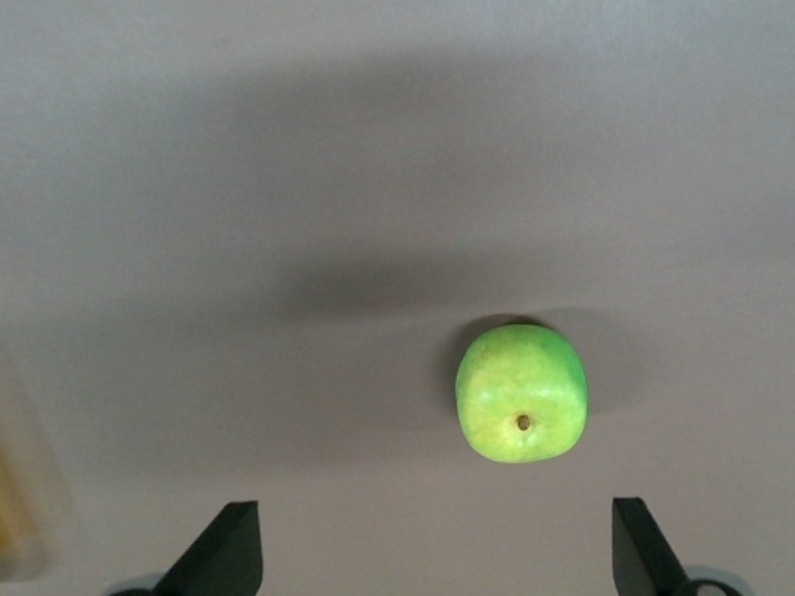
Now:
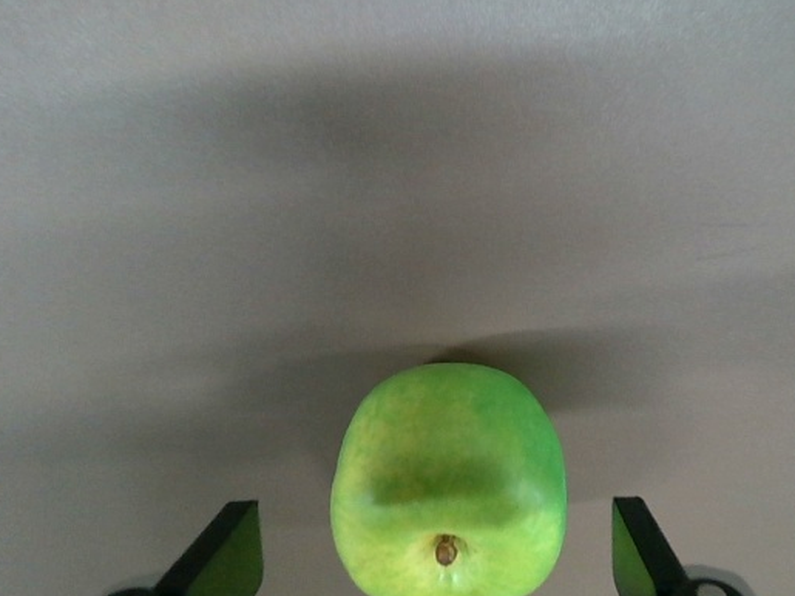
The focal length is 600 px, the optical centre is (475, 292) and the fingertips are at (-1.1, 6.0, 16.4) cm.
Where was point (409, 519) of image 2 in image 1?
[507, 401]
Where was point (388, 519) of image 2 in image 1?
[495, 402]
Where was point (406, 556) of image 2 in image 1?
[503, 424]
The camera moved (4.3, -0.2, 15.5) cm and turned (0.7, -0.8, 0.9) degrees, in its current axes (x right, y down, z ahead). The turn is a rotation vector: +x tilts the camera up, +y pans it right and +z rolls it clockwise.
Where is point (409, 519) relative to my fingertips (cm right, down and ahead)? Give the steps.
In image 1: (507, 401)
Lens distortion: small
Corrected for the turn = (507, 401) rotated by (-0.7, 0.8, -0.9) degrees = (517, 408)
Parallax in y = 408 - 519 = -111 px
Pixels from centre = 408 - 292 = 116 px
Depth = (focal length · move down - pixels from centre · move ahead) / parallax = (600 · (-0.2) - 116 · 15.5) / (-111) = (-120 - 1798) / (-111) = -1918 / (-111) = 17.3 cm
Right of the camera = (x - centre x) · depth / focal length = (409 - 475) · 17.3 / 600 = -1.9 cm
Down from the camera = (y - centre y) · depth / focal length = (519 - 292) · 17.3 / 600 = 6.5 cm
Offset = (right, down, depth) - fingertips = (-1.9, 6.5, 17.3) - (-1.1, 6.0, 16.4) = (-0.8, 0.5, 0.9) cm
Is that point where the fingertips would close? maybe
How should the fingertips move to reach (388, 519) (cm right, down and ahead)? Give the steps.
In image 1: (495, 402)
Lens distortion: small
Corrected for the turn = (495, 402) rotated by (-0.7, 0.8, -0.9) degrees = (505, 409)
Parallax in x = 505 - 388 = 117 px
Pixels from centre = 505 - 475 = 30 px
Depth = (focal length · move right - pixels from centre · move ahead) / parallax = (600 · 4.3 - 30 · 15.5) / 117 = (2580 - 465) / 117 = 2115 / 117 = 18.1 cm
Right of the camera = (x - centre x) · depth / focal length = (388 - 475) · 18.1 / 600 = -2.6 cm
Down from the camera = (y - centre y) · depth / focal length = (519 - 292) · 18.1 / 600 = 6.8 cm
Offset = (right, down, depth) - fingertips = (-2.6, 6.8, 18.1) - (-1.1, 6.0, 16.4) = (-1.5, 0.8, 1.7) cm
Is that point where the fingertips would close? no
